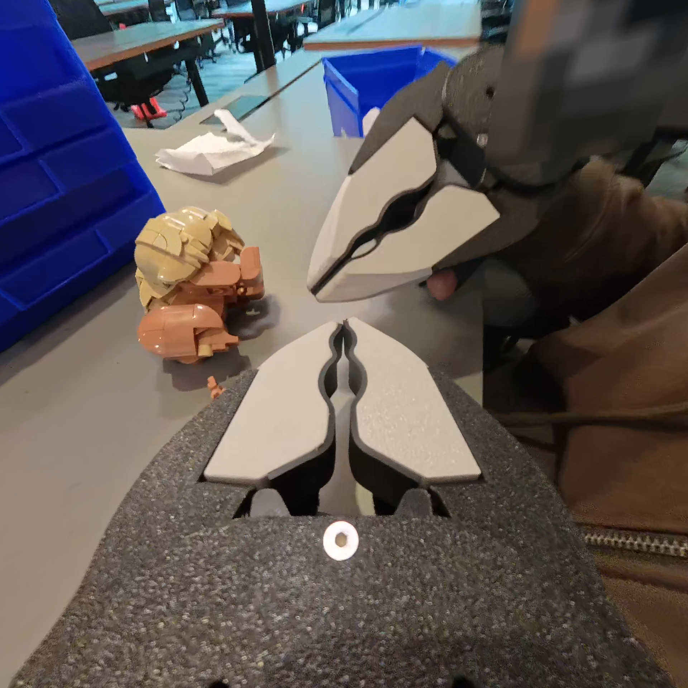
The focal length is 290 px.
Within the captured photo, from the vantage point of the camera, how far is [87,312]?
0.246m

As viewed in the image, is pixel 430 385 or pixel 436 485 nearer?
pixel 436 485

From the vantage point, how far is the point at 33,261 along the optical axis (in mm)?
208

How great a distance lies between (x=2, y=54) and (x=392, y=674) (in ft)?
1.054

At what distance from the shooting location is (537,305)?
0.283 meters

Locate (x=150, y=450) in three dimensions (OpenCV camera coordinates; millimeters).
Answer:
(-116, 64, 173)

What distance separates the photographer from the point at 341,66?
586mm

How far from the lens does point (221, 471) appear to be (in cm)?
6.5

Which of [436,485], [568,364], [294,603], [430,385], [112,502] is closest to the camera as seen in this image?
[294,603]

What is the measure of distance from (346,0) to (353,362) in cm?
720.3

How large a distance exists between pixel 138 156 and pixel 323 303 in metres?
0.452

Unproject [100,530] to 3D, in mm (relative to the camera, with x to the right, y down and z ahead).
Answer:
(-126, 96, 149)

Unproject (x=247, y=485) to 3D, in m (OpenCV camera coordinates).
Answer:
(-0.021, 0.031, 0.063)

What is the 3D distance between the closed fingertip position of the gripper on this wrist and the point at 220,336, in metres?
0.087

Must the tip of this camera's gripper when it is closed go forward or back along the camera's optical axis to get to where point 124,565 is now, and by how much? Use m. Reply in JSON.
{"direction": "back", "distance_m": 0.094}

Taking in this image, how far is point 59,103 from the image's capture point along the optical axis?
19.3 centimetres

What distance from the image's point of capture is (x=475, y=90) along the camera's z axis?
132 mm

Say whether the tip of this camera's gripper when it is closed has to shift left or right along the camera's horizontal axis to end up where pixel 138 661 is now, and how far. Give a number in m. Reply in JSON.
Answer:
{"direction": "left", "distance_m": 0.026}

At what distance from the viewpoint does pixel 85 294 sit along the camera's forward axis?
26.1cm

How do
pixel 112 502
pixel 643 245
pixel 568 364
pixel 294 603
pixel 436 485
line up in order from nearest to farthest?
pixel 294 603, pixel 436 485, pixel 112 502, pixel 568 364, pixel 643 245

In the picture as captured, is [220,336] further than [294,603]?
Yes

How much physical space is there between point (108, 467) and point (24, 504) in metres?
0.043

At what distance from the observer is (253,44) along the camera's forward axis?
3.203m

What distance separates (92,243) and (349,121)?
44.5cm

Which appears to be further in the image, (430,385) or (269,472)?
(430,385)

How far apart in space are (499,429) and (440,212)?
0.331 feet

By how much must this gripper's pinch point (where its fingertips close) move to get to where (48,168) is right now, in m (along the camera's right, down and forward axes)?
(-0.201, -0.110, 0.053)
